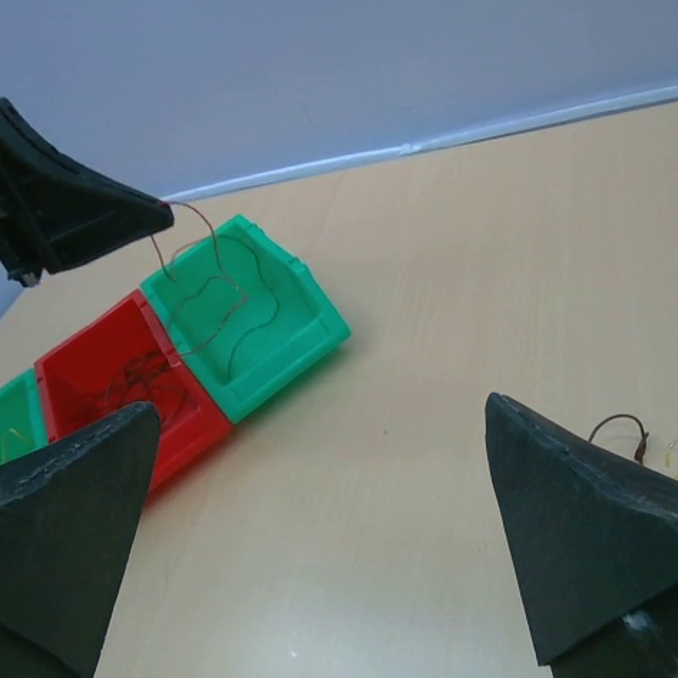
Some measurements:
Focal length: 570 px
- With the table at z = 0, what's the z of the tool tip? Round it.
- About 22 centimeters.
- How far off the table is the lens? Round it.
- About 33 centimeters.
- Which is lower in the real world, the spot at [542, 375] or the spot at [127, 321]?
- The spot at [542, 375].
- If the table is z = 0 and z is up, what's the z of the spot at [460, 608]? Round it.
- About 0 centimeters.
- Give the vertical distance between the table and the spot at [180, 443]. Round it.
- About 3 centimeters.
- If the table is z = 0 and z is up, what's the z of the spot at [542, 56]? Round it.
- About 6 centimeters.
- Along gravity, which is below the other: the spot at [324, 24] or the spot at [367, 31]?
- The spot at [367, 31].
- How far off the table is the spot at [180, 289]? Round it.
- About 5 centimeters.
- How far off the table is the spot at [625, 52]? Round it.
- About 4 centimeters.
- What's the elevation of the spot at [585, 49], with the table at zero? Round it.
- About 6 centimeters.
